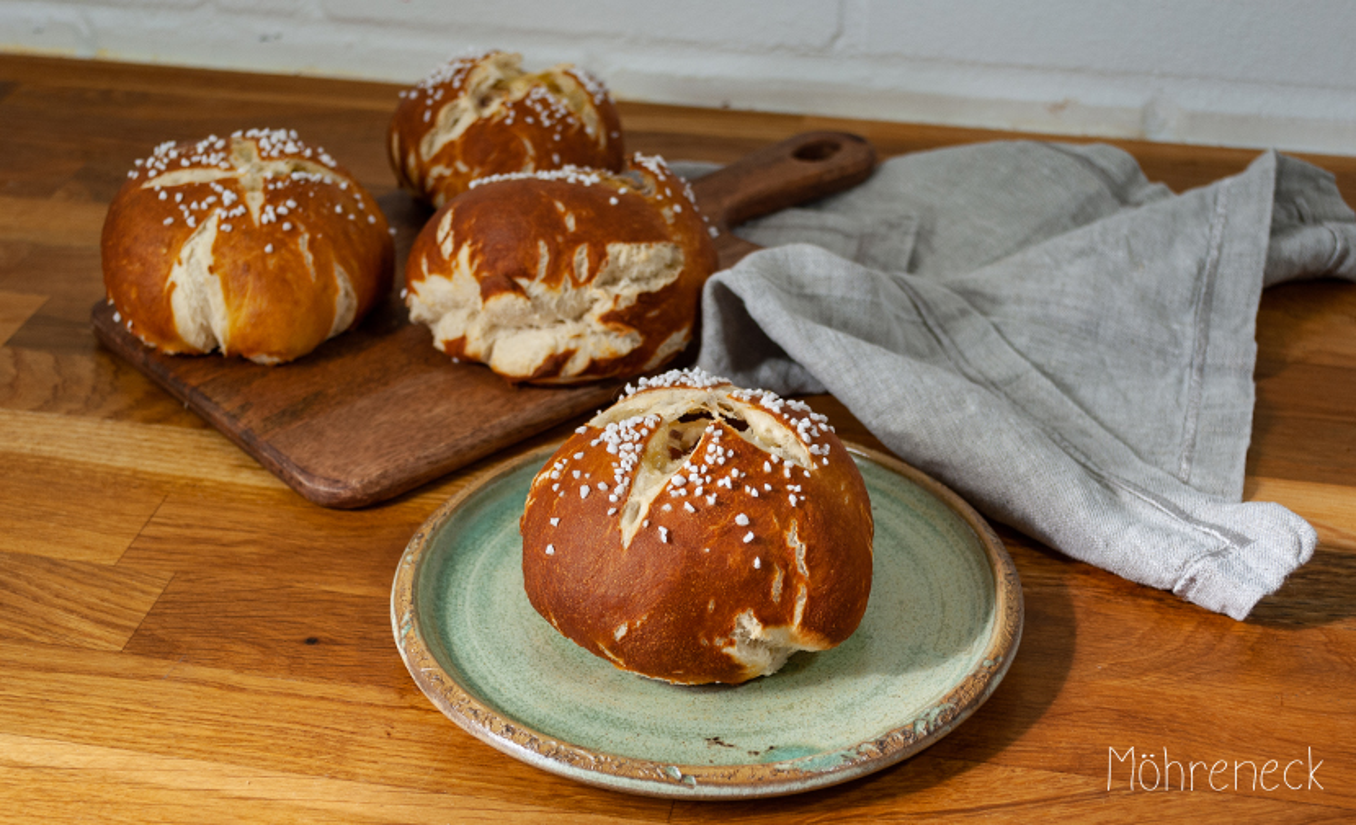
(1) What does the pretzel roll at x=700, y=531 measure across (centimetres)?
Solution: 10.3 cm.
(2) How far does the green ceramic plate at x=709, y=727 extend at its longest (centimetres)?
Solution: 18.3 cm.
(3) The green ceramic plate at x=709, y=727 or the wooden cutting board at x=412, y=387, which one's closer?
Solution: The green ceramic plate.
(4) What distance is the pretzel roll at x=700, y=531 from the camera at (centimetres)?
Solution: 54.1 cm.
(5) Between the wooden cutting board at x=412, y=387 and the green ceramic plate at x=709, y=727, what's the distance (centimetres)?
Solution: 22.7 cm.
